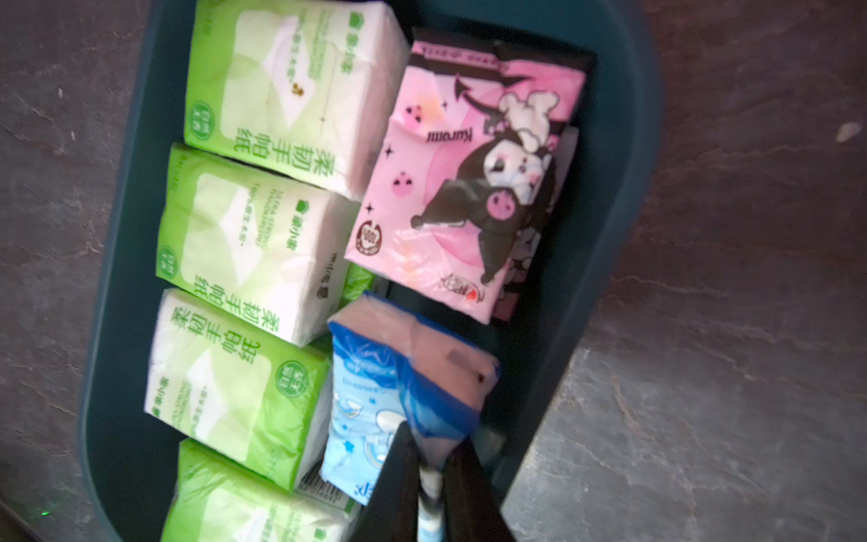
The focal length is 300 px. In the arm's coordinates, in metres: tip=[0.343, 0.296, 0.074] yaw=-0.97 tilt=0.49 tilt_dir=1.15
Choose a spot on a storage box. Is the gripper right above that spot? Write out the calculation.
Storage box: pixel (624, 188)
Spot straight below the gripper: (429, 438)
Offset right in the picture ≈ 0.050 m
Offset up in the picture ≈ 0.069 m
Picture right, in the arm's axes = (cos(yaw), sin(yaw)) = (cos(-0.97), sin(-0.97)) = (0.565, -0.825)
Picture up, in the arm's axes = (-sin(yaw), cos(yaw)) = (0.825, 0.565)
Move = offset right × picture right + offset up × picture up = 0.050 × (0.565, -0.825) + 0.069 × (0.825, 0.565) = (0.085, -0.002) m
Goal = tip + move = (0.343, 0.296) + (0.085, -0.002) = (0.428, 0.294) m
Length of the move = √(0.085² + (-0.002)²) = 0.085 m
Lined up (within 0.02 m)? 0.085 ≥ 0.02, so no
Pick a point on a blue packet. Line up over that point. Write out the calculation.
Blue packet: pixel (371, 407)
Spot straight below the gripper: (429, 438)
Offset right in the picture ≈ -0.018 m
Offset up in the picture ≈ 0.009 m
Picture right, in the arm's axes = (cos(yaw), sin(yaw)) = (cos(-0.97), sin(-0.97)) = (0.565, -0.825)
Picture up, in the arm's axes = (-sin(yaw), cos(yaw)) = (0.825, 0.565)
Move = offset right × picture right + offset up × picture up = -0.018 × (0.565, -0.825) + 0.009 × (0.825, 0.565) = (-0.003, 0.020) m
Goal = tip + move = (0.343, 0.296) + (-0.003, 0.020) = (0.340, 0.316) m
Length of the move = √((-0.003)² + 0.020²) = 0.02022 m
Lined up to begin with (within 0.02 m)? 0.02022 ≥ 0.02, so no
